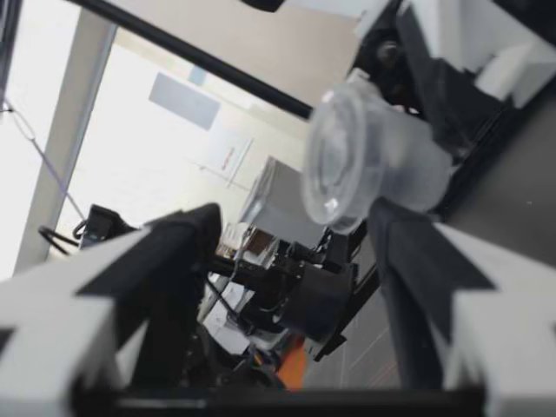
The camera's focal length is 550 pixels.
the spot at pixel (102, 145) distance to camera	156.3 inches
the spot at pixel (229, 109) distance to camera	146.9 inches
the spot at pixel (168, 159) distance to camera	155.3 inches
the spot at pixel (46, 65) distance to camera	139.3 inches
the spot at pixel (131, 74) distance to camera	146.7 inches
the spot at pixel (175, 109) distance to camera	149.1 inches
